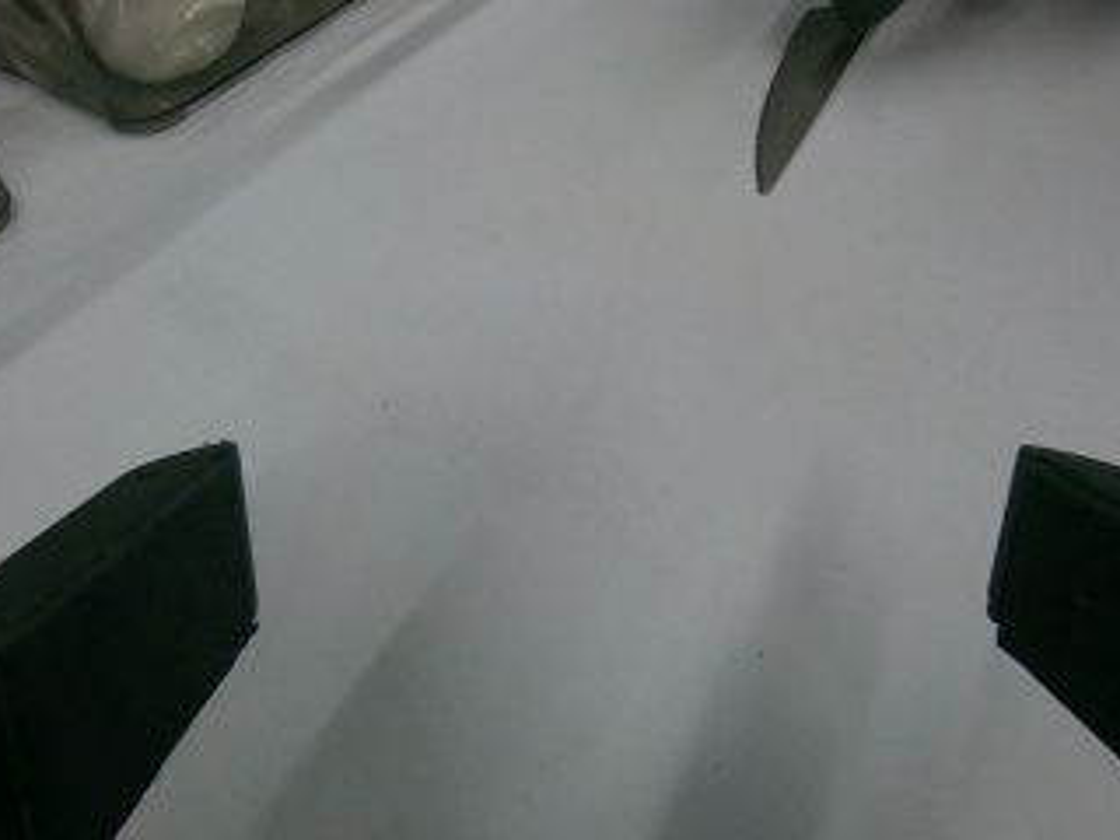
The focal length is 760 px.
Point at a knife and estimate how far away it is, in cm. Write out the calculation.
Position in the image: (813, 78)
Edge pixels: (783, 64), (829, 96)
Span in the image = √((829 − 783)² + (96 − 64)²) = 56 px
Real span ≈ 1.7 cm
Distance from the camera = focal length × real span / span in the image = 760 × 1.7 / 56 = 23.1 cm
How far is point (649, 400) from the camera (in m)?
0.154
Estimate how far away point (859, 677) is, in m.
0.125
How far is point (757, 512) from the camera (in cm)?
14.1
